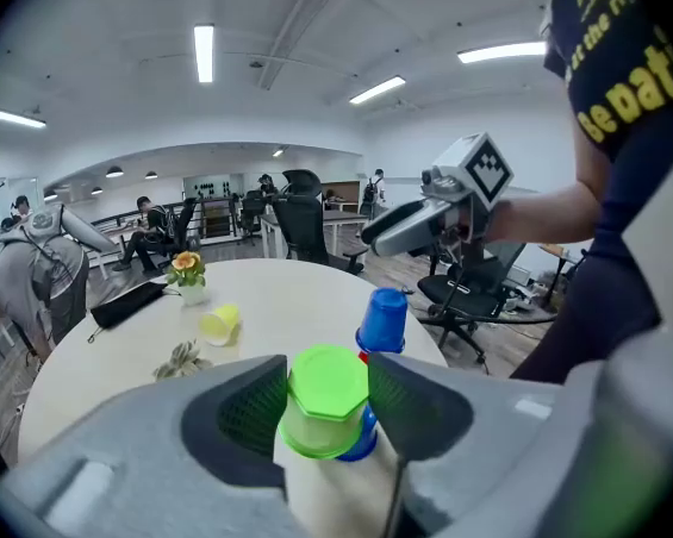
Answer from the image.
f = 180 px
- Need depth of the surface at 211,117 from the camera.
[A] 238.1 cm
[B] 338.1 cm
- A
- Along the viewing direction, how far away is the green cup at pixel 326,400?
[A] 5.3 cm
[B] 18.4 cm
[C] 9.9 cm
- C
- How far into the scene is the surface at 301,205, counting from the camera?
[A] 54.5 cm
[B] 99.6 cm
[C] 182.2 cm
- B
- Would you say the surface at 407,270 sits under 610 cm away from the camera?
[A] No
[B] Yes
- B
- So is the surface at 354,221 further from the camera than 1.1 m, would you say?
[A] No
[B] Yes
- B
